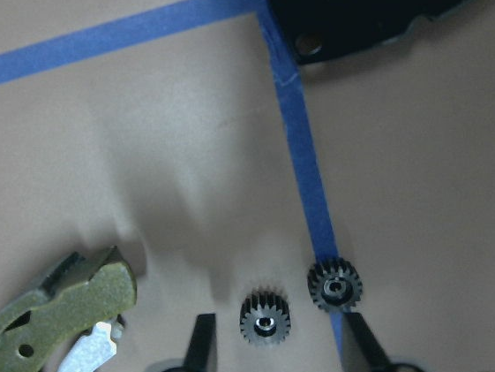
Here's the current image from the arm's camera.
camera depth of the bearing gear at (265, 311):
173 mm.
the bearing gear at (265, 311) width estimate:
21 mm.
